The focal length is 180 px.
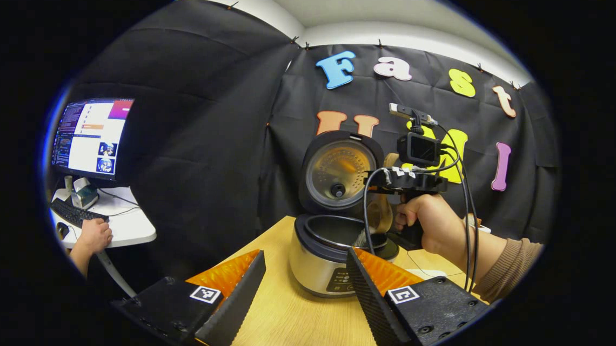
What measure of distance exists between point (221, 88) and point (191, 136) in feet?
0.990

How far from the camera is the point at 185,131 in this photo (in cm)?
59.5

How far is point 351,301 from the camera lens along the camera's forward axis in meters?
0.236

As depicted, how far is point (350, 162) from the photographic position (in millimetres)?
411

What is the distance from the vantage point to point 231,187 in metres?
0.780

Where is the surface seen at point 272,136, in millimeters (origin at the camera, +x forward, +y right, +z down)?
(871, -189, -218)

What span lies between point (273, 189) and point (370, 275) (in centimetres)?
81.7

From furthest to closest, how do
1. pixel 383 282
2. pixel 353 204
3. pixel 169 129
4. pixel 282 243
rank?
pixel 169 129
pixel 282 243
pixel 353 204
pixel 383 282

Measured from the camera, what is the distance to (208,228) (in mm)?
717

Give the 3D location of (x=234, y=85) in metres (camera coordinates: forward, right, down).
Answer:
(0.698, -0.371, -0.508)

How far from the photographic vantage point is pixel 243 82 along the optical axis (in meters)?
0.731

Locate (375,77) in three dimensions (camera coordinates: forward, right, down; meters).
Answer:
(0.741, 0.360, -0.596)

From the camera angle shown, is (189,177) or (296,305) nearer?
(296,305)

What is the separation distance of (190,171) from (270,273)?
615mm

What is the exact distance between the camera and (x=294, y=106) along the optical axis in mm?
868

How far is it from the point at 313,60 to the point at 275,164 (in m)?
0.824

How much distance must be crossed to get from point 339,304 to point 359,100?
0.917 metres

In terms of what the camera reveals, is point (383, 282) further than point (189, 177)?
No

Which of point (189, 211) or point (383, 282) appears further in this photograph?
point (189, 211)

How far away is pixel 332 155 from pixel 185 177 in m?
0.656

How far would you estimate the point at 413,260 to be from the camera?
421 mm

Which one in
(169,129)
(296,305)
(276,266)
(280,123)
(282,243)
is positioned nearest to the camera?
(296,305)

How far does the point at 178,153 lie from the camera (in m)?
0.591
